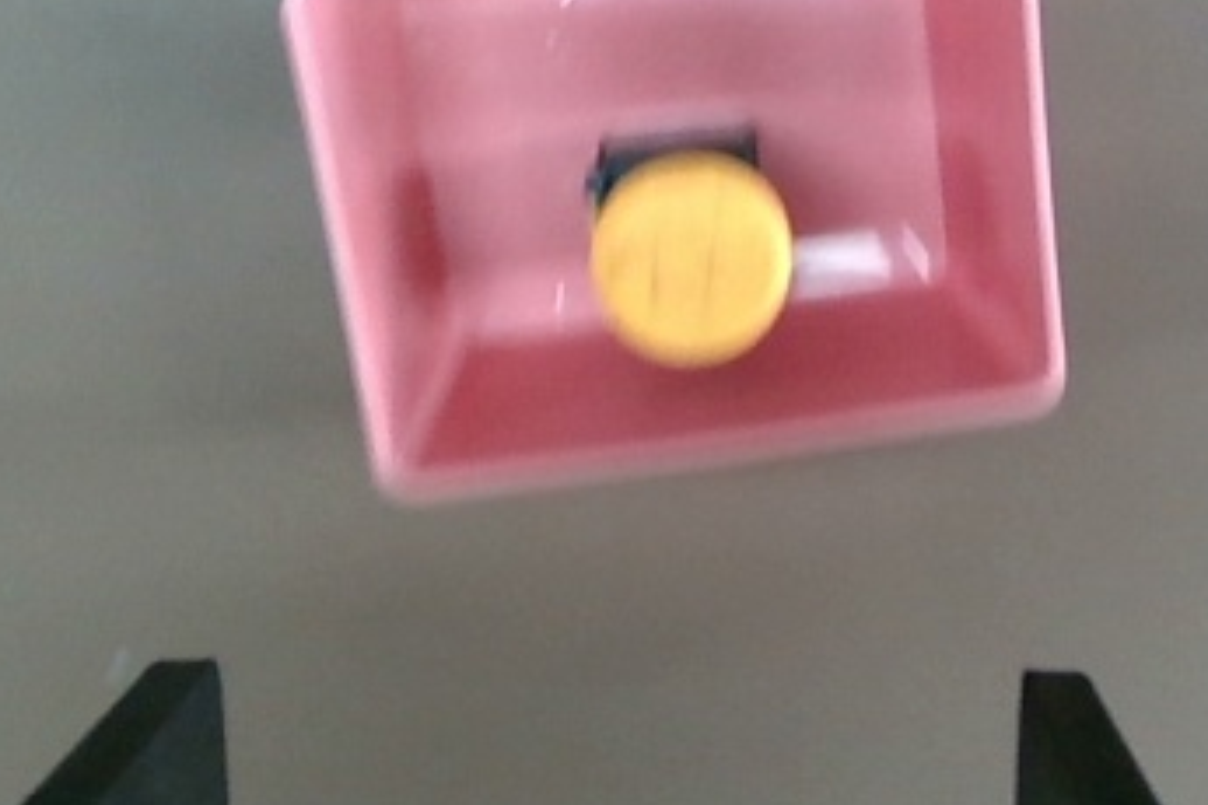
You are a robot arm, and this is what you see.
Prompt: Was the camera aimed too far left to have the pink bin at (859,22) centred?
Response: yes

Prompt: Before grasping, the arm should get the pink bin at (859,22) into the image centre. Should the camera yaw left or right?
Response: right

